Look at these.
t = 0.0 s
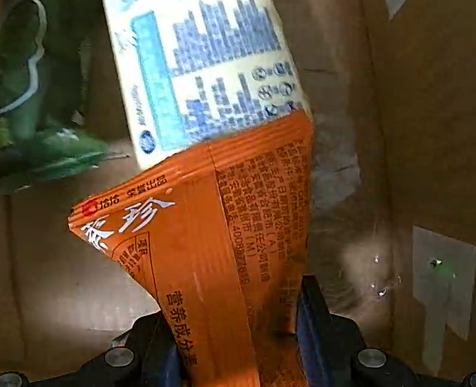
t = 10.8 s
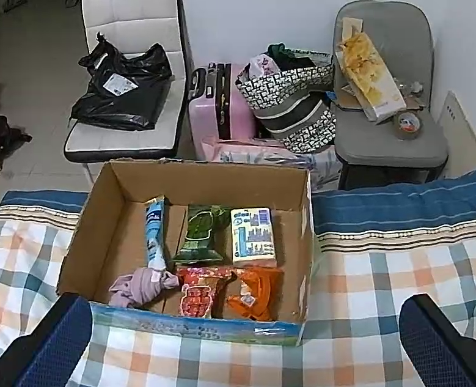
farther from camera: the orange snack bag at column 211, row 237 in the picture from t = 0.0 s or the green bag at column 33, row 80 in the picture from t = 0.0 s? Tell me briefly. The green bag is further.
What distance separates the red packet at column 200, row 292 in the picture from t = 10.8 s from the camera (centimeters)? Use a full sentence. The camera is 53.4 cm from the red packet at column 200, row 292 in the picture from t = 10.8 s.
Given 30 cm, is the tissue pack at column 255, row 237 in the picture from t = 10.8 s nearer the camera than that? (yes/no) No
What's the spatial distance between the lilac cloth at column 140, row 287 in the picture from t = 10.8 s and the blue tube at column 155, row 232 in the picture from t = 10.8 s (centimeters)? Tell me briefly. Roughly 11.2 cm in a straight line.
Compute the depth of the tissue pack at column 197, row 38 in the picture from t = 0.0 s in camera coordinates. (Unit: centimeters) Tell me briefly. Approximately 11.8 cm.
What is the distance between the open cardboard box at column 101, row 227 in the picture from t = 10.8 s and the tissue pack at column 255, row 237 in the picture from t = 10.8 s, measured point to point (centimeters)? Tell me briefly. roughly 25.1 cm
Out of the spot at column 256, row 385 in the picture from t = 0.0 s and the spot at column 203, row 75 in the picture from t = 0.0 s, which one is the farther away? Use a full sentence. The spot at column 203, row 75 in the picture from t = 0.0 s is farther.
